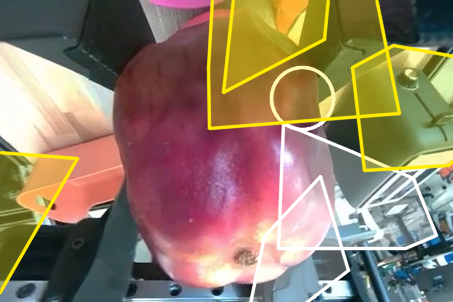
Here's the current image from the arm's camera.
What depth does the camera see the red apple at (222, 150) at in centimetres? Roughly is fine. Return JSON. {"estimate_cm": 6}
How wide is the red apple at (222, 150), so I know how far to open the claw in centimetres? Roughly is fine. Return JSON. {"estimate_cm": 5}
